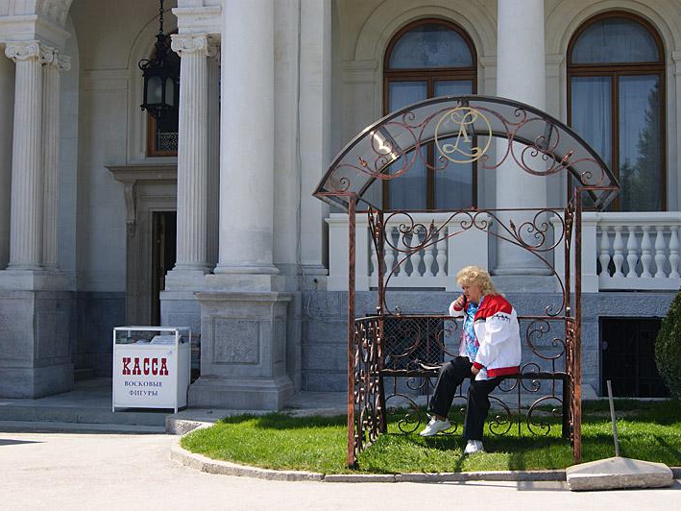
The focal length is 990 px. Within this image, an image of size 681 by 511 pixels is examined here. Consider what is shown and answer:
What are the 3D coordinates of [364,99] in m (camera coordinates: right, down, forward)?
(0.42, -2.75, 17.35)

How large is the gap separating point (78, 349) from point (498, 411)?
9.20m

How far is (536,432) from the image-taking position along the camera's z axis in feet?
32.7

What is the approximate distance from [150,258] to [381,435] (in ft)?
31.3

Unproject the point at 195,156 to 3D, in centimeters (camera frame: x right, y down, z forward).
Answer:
(-213, -146, 1444)

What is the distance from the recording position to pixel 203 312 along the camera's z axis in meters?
13.1

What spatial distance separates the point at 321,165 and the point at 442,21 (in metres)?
4.85

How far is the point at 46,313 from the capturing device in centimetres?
1499

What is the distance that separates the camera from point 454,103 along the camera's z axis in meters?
9.86

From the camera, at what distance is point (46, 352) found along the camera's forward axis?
1499 centimetres

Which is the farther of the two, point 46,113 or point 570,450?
point 46,113

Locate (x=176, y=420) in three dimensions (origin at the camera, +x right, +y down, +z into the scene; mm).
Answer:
(-2046, 2052, 12265)

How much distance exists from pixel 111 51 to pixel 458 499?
1344 cm

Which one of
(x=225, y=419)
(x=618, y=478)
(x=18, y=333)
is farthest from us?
(x=18, y=333)

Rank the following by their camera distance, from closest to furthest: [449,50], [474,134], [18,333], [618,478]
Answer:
[618,478] → [474,134] → [18,333] → [449,50]

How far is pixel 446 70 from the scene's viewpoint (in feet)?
56.9

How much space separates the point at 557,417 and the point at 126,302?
9.66 m

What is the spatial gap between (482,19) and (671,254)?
19.0 ft

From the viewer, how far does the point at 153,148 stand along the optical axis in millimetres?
18549

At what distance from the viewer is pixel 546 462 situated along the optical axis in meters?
8.55

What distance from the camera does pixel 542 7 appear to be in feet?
45.0

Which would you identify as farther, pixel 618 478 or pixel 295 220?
pixel 295 220

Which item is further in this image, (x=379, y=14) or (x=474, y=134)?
(x=379, y=14)
